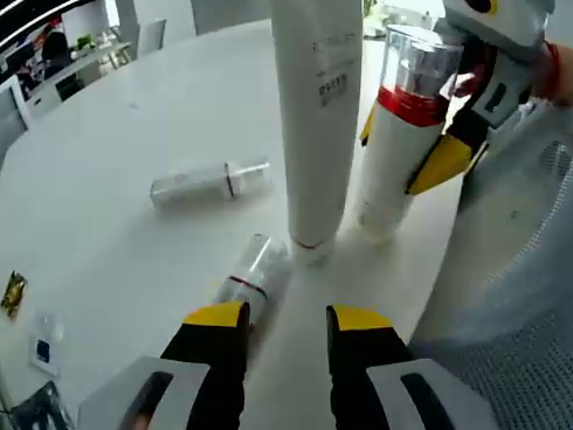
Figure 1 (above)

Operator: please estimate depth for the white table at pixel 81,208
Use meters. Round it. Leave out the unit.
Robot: 0.24
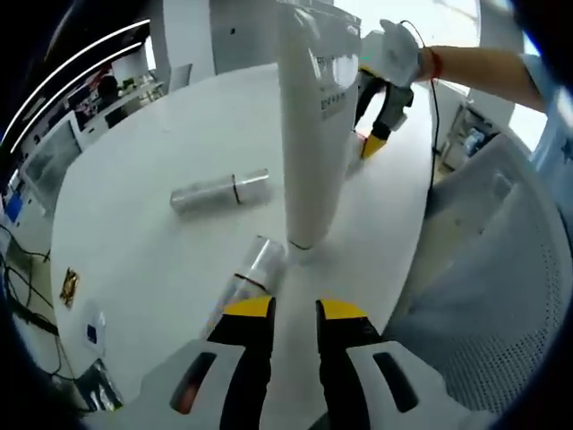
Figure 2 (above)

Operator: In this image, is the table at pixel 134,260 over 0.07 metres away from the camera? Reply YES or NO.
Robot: YES
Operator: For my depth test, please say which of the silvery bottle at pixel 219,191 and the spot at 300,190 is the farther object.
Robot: silvery bottle at pixel 219,191
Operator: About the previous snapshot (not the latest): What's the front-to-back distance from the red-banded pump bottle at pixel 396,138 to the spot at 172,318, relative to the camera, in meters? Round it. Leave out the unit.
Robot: 0.04
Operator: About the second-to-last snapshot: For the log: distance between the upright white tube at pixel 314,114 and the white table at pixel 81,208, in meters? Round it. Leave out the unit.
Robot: 0.32
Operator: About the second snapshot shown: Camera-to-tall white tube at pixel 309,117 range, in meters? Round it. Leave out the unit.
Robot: 0.06
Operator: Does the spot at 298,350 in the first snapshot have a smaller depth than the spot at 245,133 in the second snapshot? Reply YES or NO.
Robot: YES
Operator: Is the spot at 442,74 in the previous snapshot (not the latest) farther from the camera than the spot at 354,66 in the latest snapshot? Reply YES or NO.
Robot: YES
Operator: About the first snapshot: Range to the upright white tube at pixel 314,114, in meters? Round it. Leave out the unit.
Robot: 0.09
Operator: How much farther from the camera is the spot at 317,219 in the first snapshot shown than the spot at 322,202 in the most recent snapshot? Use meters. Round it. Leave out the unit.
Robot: 0.04
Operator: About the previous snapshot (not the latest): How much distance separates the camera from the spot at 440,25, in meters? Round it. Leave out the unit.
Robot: 0.12
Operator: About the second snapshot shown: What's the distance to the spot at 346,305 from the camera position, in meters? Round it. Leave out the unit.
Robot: 0.09
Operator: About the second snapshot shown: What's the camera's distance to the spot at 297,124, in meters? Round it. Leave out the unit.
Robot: 0.07
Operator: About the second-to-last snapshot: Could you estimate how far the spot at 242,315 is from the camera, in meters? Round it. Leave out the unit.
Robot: 0.10
